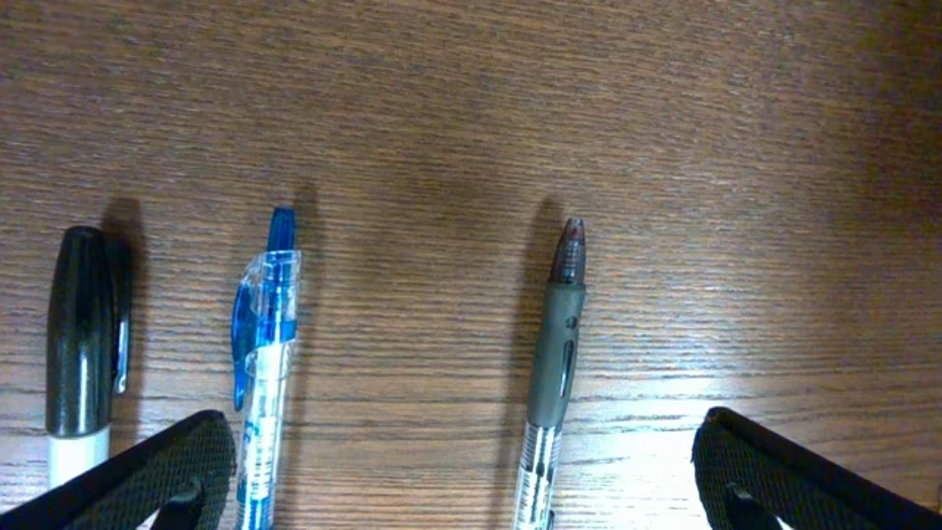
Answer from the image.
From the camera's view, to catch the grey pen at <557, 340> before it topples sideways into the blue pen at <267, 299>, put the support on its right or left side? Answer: left
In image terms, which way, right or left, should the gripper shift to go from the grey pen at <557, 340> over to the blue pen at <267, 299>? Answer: left
